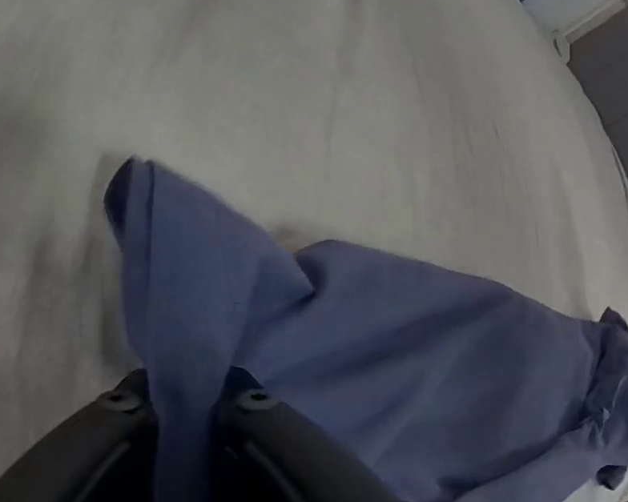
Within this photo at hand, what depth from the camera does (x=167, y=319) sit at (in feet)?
0.35

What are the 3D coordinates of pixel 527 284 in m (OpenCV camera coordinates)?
(0.178, 0.032, 0.363)

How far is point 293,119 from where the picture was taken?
0.643ft

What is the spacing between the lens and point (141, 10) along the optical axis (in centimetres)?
15.0

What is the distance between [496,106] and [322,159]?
317 mm

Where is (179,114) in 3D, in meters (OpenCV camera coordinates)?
(-0.047, -0.048, 0.152)

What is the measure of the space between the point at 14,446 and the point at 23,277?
0.05m

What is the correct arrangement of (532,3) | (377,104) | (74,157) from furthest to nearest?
(532,3) > (377,104) > (74,157)

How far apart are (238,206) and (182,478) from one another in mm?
97

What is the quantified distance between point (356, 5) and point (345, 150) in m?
0.13

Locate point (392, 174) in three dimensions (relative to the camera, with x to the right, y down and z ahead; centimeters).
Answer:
(4.3, -4.0, 24.5)

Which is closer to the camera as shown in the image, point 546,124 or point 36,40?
point 36,40

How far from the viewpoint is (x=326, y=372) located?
16.6 cm

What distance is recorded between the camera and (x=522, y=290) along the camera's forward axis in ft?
1.15

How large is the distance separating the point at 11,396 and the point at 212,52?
0.15 metres

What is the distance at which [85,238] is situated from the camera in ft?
0.39

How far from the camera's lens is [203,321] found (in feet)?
0.37

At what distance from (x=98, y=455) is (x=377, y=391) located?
0.14 metres

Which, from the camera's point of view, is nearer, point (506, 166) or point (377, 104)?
point (377, 104)

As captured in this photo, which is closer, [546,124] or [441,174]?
[441,174]

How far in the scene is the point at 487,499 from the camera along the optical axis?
0.24 metres

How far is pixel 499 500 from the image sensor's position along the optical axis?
24.3 cm

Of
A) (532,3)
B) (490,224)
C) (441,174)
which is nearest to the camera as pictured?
(441,174)
